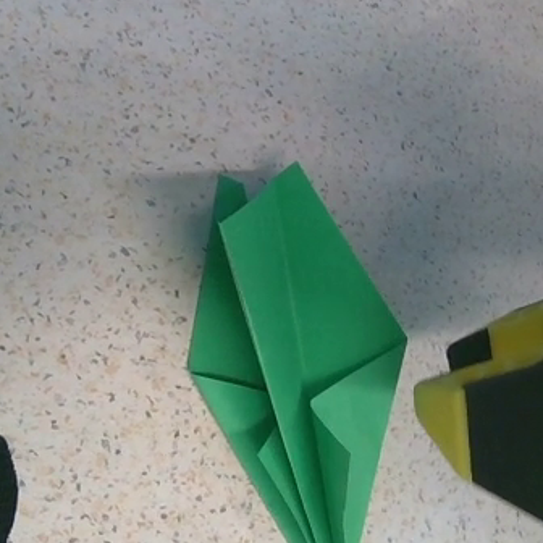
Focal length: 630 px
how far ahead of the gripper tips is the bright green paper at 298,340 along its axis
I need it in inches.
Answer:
6.7 inches.
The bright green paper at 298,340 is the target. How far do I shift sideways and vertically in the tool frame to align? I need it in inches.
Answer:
Right by 0.3 inches, then down by 3.9 inches.
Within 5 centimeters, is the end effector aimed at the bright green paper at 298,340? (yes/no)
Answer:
No.
